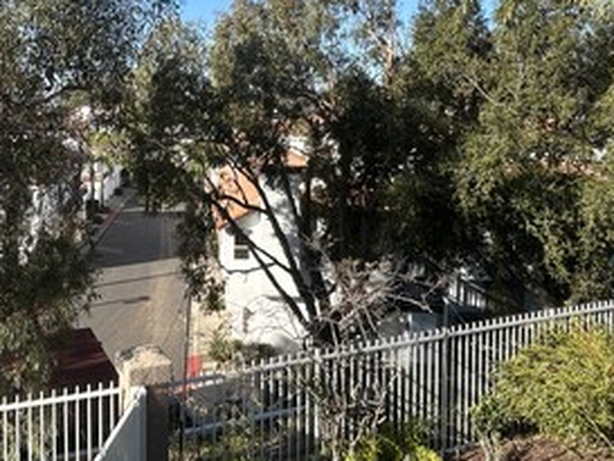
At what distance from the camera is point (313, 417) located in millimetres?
5878

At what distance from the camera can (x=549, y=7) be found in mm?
8559

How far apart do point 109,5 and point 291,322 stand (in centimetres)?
790

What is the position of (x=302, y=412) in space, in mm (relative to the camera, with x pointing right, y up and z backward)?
(-90, -1397, -5852)

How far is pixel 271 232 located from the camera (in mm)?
11794

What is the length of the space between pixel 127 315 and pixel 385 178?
8205 mm

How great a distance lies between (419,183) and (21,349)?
17.7 ft

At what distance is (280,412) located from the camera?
227 inches

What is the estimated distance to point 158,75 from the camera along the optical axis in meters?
7.19

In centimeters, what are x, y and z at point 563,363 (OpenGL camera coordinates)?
(197, -101, -633)

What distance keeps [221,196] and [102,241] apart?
121 inches

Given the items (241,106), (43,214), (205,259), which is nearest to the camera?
(43,214)

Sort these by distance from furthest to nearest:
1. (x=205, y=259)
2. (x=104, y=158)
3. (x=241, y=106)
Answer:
(x=205, y=259), (x=241, y=106), (x=104, y=158)

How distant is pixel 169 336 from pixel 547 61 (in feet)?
29.0

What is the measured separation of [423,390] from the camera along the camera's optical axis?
256 inches

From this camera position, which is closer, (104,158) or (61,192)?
(61,192)

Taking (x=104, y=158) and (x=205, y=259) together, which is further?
(x=205, y=259)

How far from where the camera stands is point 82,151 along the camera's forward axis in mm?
5847

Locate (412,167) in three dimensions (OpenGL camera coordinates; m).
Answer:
(1.30, 0.86, -9.47)

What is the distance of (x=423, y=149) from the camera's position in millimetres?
9377

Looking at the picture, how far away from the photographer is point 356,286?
6631 millimetres

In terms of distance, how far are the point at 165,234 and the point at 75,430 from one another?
25.8 feet

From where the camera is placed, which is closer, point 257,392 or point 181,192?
point 257,392
